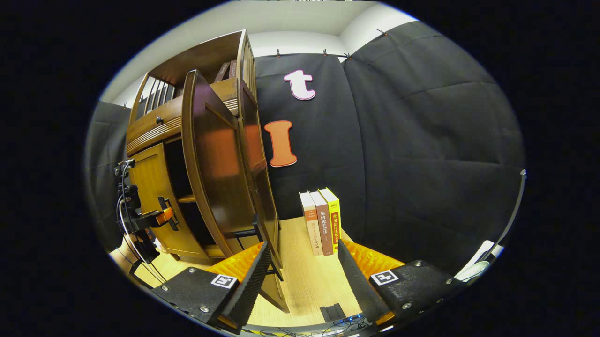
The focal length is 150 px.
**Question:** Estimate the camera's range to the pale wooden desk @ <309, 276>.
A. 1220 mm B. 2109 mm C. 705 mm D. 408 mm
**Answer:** D. 408 mm

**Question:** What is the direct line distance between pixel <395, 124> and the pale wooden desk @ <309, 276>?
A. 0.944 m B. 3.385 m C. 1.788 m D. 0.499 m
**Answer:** A. 0.944 m

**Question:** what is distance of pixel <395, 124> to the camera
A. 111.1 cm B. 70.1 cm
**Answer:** B. 70.1 cm

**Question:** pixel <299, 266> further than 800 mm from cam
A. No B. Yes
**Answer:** A. No

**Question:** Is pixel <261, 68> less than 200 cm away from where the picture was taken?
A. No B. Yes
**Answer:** B. Yes

